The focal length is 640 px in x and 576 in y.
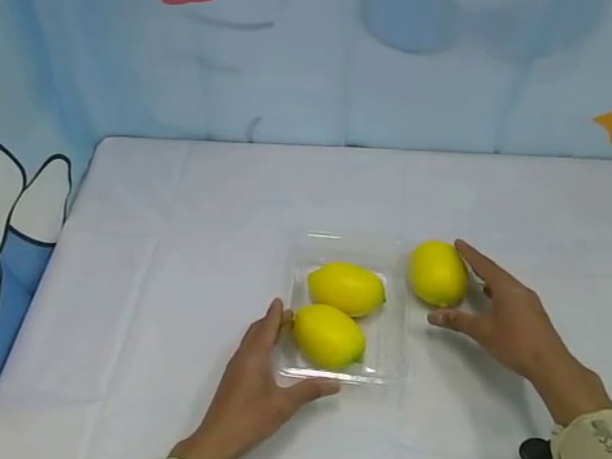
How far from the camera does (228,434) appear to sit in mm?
522

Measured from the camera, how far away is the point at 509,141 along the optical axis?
0.801 meters

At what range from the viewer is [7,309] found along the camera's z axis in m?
0.629

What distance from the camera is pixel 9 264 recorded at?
0.643 metres

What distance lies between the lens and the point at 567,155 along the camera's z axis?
2.644 feet

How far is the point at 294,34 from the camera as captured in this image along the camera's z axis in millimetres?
653

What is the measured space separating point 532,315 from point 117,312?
407mm

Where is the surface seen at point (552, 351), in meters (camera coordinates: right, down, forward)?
(0.200, 0.111, 0.555)

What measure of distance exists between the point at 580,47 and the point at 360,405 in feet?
1.445

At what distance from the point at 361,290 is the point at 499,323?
0.130 metres

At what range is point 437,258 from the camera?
26.01 inches

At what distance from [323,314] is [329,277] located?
0.134ft

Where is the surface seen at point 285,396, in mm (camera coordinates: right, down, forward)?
(-19, 158, 555)

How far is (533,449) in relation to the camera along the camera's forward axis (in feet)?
1.820

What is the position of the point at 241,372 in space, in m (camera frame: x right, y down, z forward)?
(-0.057, 0.136, 0.553)

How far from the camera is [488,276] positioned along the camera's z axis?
0.619 m

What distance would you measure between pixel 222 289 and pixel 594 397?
0.361m
